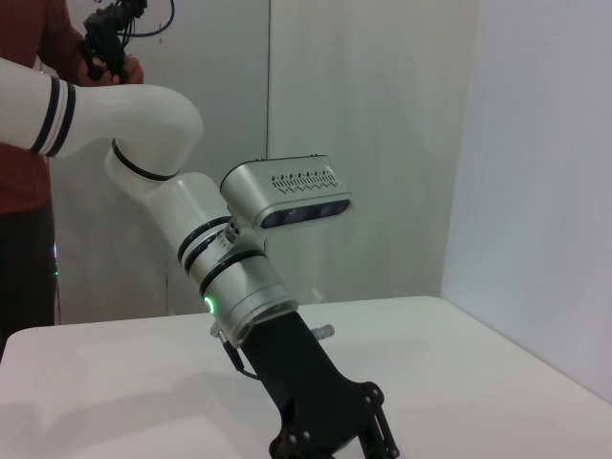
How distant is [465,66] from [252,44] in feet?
3.503

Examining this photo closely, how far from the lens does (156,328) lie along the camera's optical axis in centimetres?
70.8

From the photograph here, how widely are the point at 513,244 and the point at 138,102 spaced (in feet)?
1.593

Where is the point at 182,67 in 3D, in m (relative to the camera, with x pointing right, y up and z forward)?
(-0.420, 0.530, 1.883)

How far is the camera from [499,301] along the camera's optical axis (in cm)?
75.5

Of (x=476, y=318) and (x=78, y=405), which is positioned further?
(x=476, y=318)

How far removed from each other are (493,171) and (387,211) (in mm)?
539

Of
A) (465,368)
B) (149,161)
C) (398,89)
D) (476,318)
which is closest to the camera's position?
(149,161)

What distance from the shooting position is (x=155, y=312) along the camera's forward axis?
81.67 inches

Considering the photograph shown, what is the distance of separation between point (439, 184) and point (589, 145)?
0.497 metres

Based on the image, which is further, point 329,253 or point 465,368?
point 329,253

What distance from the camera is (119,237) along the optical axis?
1.959 meters

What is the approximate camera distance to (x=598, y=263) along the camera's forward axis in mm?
612

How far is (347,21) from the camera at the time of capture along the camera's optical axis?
142.3 centimetres

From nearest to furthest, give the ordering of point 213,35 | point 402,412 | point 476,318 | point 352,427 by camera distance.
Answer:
point 352,427 → point 402,412 → point 476,318 → point 213,35

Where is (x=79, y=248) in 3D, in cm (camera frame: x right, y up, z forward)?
(-77.1, -5.7, 193.5)

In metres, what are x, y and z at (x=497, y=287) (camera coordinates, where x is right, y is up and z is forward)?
(0.241, -0.073, 0.756)

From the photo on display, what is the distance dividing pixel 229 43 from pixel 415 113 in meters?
0.957

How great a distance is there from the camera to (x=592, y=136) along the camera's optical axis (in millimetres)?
612

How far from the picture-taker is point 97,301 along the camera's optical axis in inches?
78.97

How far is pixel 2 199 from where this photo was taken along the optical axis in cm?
113.2

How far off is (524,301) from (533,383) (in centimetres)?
11.2

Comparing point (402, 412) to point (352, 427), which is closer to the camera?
point (352, 427)
